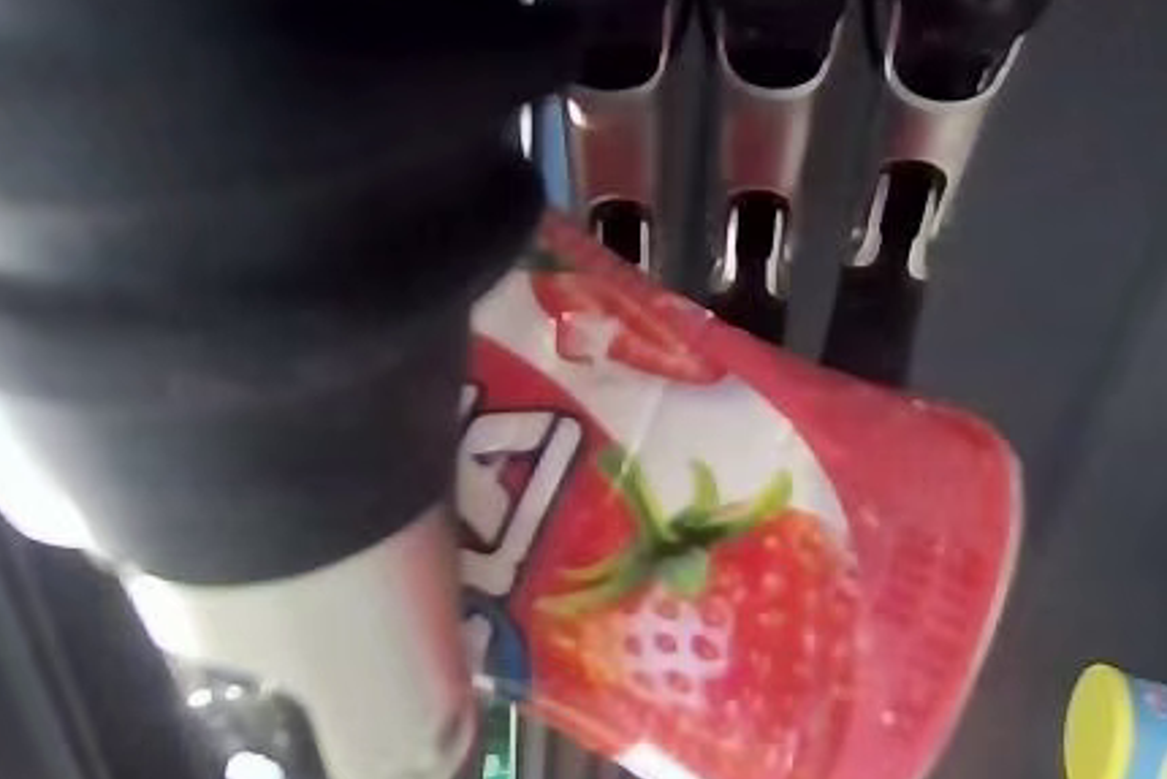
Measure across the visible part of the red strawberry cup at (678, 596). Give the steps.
Actual size: about 5.1 cm
Edge pixels: (605, 752), (790, 359)
Apparent size = sqrt((790 - 605)^2 + (752 - 359)^2) = 434 px
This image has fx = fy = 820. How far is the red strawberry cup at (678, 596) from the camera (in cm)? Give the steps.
Depth = focal length * actual size / apparent size = 820 * 5.1 / 434 = 9.6 cm
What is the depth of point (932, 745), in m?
0.090
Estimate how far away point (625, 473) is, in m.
0.092
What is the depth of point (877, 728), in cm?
8.8
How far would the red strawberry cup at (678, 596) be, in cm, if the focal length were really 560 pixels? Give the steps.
Depth = focal length * actual size / apparent size = 560 * 5.1 / 434 = 6.6 cm
